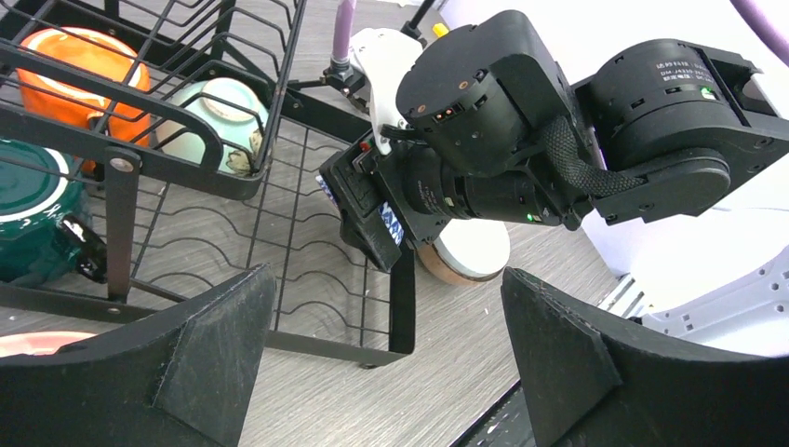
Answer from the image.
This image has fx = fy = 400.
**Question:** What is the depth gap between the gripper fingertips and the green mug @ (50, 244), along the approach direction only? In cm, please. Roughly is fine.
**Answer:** Approx. 8 cm

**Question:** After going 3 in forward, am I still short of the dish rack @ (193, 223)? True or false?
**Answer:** True

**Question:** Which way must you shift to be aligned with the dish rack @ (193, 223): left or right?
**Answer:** Left

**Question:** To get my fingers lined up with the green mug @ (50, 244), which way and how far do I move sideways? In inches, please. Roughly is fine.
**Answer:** Left 9 in

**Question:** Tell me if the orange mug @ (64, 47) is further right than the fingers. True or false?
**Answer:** False

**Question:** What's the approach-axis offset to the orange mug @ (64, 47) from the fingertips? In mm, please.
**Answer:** Approx. 221 mm

